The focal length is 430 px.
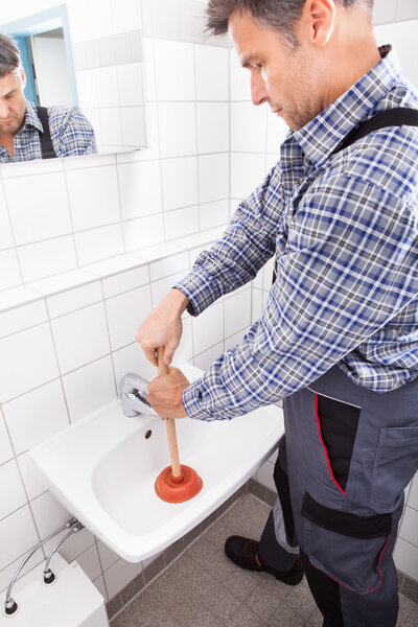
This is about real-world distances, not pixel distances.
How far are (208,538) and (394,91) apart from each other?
67.2 inches

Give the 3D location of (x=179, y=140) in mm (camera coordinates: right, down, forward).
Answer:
(-91, -526, 1298)

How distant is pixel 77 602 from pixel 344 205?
1.14m

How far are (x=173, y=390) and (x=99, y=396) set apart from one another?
0.38m

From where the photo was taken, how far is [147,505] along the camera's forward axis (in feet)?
3.77

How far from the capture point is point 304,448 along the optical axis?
3.00 feet

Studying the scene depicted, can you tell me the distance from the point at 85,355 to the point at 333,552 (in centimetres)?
75

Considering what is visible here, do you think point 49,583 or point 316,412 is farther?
point 49,583

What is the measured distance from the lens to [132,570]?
1.50 meters

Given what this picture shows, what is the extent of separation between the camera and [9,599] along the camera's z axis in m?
1.07

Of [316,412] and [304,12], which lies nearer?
[304,12]

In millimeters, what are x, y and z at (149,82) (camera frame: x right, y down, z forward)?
(-162, -635, 1169)

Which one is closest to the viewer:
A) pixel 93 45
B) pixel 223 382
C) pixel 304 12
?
pixel 304 12

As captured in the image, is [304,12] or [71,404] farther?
[71,404]

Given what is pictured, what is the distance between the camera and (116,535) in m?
0.88

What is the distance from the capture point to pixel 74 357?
3.66 feet

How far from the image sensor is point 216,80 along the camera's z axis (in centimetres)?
135

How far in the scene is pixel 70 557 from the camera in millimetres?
1278

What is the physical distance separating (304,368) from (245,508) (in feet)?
4.58

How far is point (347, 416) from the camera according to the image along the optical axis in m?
0.83

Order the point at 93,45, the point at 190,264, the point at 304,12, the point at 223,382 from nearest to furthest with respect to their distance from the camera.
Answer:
the point at 304,12 < the point at 223,382 < the point at 93,45 < the point at 190,264

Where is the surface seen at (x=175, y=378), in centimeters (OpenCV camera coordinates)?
(-8, 15, 98)

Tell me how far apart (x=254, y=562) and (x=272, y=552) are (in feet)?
0.61
